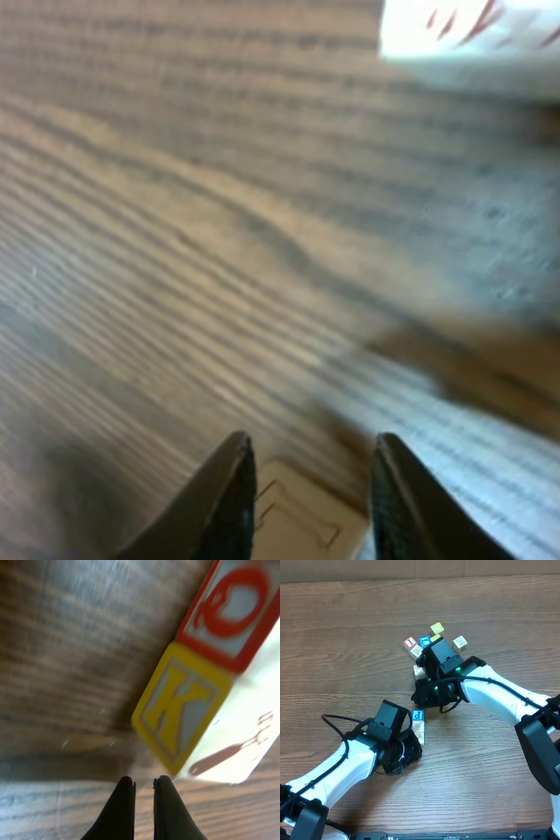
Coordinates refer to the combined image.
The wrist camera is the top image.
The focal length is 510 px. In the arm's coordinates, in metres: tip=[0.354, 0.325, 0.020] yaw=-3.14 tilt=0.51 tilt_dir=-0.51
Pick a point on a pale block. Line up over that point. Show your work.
Pale block: at (307, 522)
Spot straight below the gripper: (361, 405)
Offset right in the image ≈ -0.012 m
Offset up in the image ≈ -0.032 m
Image right, in the arm's axes = (cos(yaw), sin(yaw)) = (cos(-3.14), sin(-3.14)) = (-1.000, -0.002)
Image up, in the arm's axes = (-sin(yaw), cos(yaw)) = (0.002, -1.000)
Move = offset right × image right + offset up × image up = -0.012 × (-1.000, -0.002) + (-0.032) × (0.002, -1.000) = (0.012, 0.032) m
Goal = tip + move = (0.354, 0.325) + (0.012, 0.032) = (0.366, 0.357) m
Distance to move = √(0.012² + 0.032²) = 0.034 m
Lined up already (within 0.02 m)? 0.034 ≥ 0.02, so no
